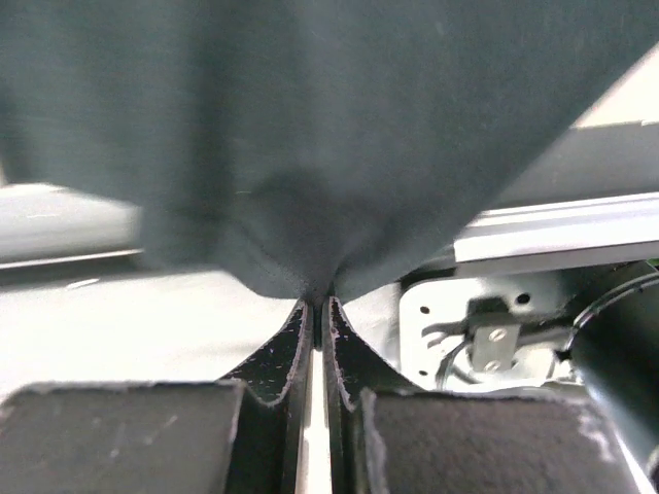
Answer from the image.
Query: From the spot at <135, 207>, how far is the black cloth seen at <308, 134> (cm)? Reply in plain English.
Result: That's roughly 7.2 cm.
Query: between the black cloth seen at <308, 134> and the spot at <62, 368> which is further from camera
Reply in plain English.
Result: It would be the spot at <62, 368>.
Query: the depth at the spot at <96, 153> (cm)? Reply in plain English.
Result: The depth is 13.8 cm.
Query: Which is at less depth: the spot at <604, 80> or the spot at <402, 251>? Reply in plain English.
Result: The spot at <604, 80> is closest.
Query: Does the spot at <135, 207> appear deeper in the image than the spot at <137, 22>? Write 1 for yes and 0 for no.
Result: 1
Query: What is the distance between the camera and the spot at <327, 297> (cm)? Reply in plain English.
Result: The depth is 14.6 cm.
Query: What's the spatial distance between the spot at <137, 22> and the spot at <604, 80> (cm)? Reply in plain English.
Result: Just about 14.1 cm.
